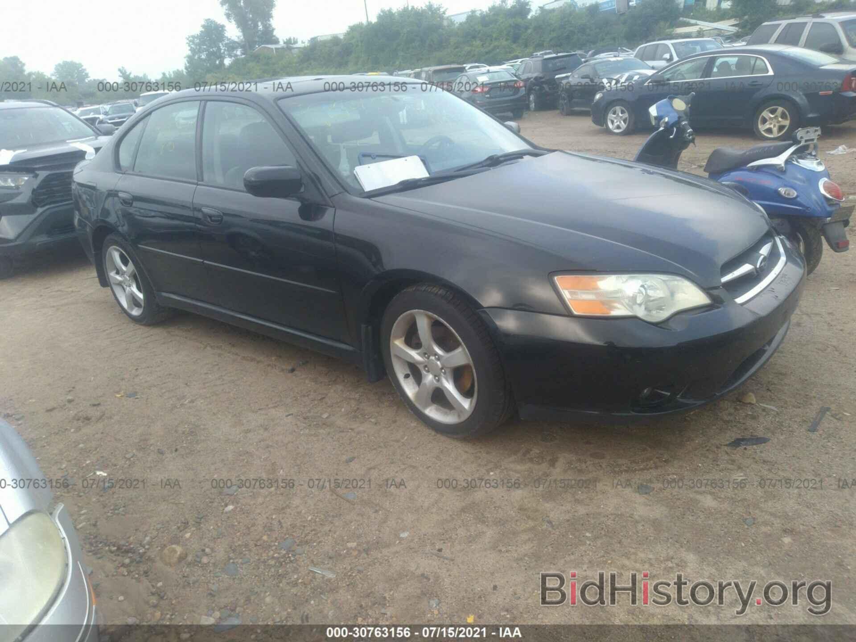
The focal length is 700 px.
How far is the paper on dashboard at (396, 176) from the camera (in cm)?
352.9
